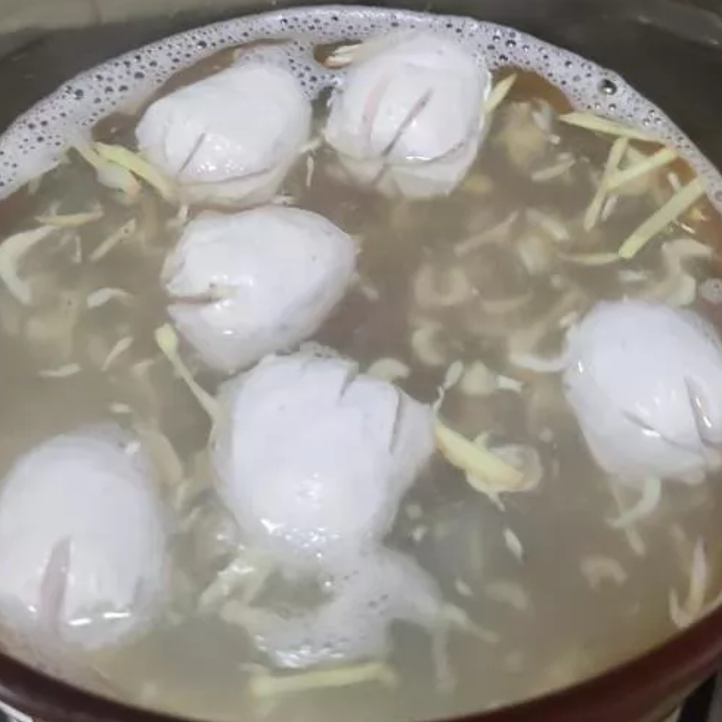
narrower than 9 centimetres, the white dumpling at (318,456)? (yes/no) yes
